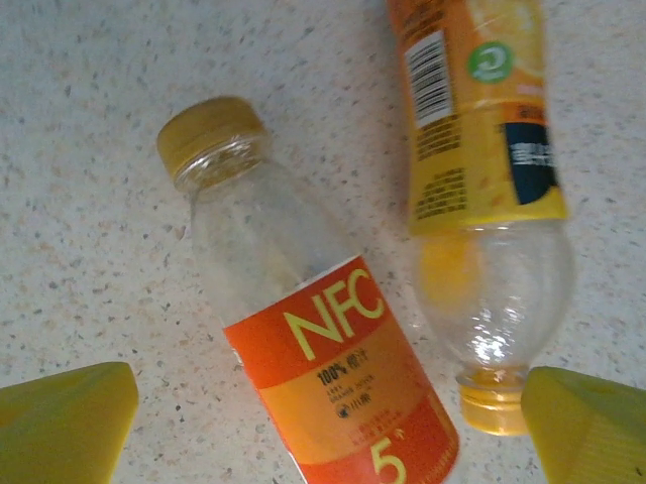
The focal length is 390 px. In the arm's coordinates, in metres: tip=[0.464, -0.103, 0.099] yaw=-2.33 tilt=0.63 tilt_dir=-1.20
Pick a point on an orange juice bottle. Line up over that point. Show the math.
Orange juice bottle: pixel (335, 372)
Going straight down, the gripper lands at: (302, 362)
Error right in the image ≈ 0.010 m
Error up in the image ≈ -0.003 m
Image right, in the arm's axes = (cos(yaw), sin(yaw)) = (cos(-2.33), sin(-2.33)) = (-0.688, -0.725)
Image up, in the arm's axes = (-sin(yaw), cos(yaw)) = (0.725, -0.688)
Move = error right × image right + error up × image up = 0.010 × (-0.688, -0.725) + (-0.003) × (0.725, -0.688) = (-0.009, -0.005) m
Goal = tip + move = (0.464, -0.103) + (-0.009, -0.005) = (0.455, -0.108) m
Distance to move = √((-0.009)² + (-0.005)²) = 0.010 m
Lined up already (within 0.02 m)? 0.010 < 0.02, so yes
